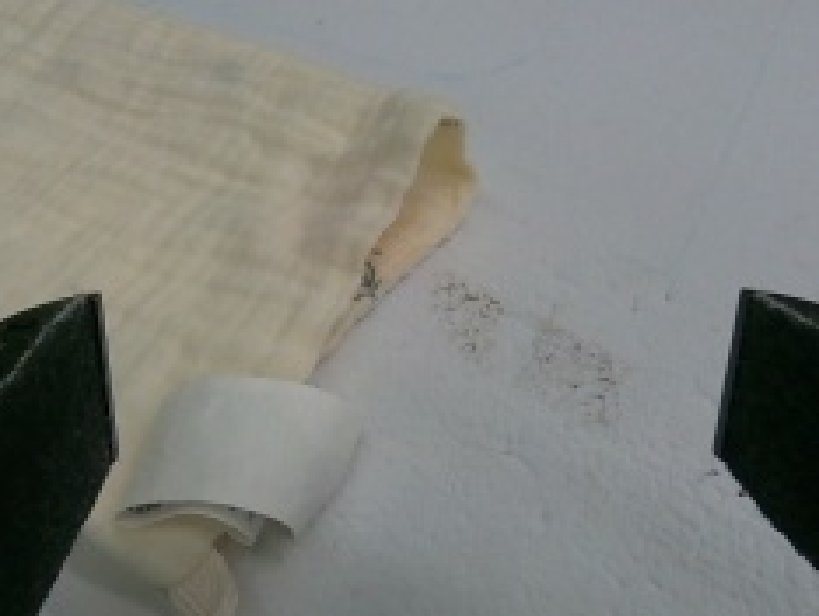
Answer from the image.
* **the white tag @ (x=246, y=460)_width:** 39 millimeters
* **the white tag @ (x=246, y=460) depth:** 138 millimeters
